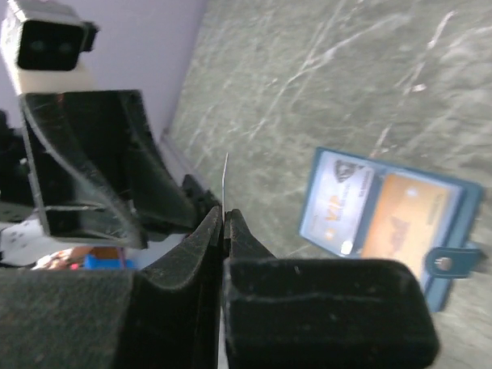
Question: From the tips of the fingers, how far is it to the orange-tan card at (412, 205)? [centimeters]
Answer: I estimate 18.3 centimeters.

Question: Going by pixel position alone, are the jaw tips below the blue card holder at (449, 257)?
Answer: No.

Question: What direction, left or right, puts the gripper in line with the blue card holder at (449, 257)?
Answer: That's right.

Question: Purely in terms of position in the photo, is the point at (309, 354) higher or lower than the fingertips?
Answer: In the photo, the point at (309, 354) appears lower than the fingertips.

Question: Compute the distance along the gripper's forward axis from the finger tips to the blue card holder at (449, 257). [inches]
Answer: Looks like 0.7 inches.

